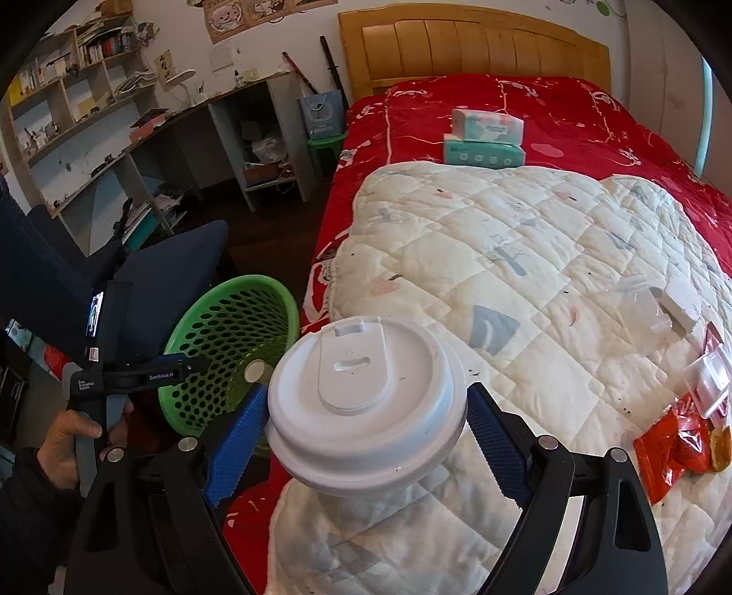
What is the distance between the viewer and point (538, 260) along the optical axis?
0.255 m

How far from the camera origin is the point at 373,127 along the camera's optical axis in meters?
0.842

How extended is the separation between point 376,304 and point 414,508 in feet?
0.529

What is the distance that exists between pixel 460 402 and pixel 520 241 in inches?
9.87

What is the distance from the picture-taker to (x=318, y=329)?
1.080ft

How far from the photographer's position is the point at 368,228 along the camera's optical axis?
340 millimetres

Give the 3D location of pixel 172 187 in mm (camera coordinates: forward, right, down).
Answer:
(1698, -1536, -987)

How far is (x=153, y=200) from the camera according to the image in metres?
1.415

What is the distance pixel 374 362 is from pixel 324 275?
313 mm

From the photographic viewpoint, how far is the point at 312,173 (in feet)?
5.062

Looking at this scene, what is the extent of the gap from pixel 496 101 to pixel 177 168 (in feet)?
7.333

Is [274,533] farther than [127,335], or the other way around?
[127,335]

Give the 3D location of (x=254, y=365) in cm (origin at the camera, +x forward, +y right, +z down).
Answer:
(52.8, -22.3, 10.7)

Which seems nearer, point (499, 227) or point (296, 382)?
point (296, 382)

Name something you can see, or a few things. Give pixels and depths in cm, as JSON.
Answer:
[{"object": "lidded white cup", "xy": [366, 407], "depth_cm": 9.6}, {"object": "quilt", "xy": [526, 238], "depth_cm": 28.0}]

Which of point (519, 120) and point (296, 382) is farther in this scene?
point (519, 120)

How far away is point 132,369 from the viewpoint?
178 mm

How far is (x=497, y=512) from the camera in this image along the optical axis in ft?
0.398
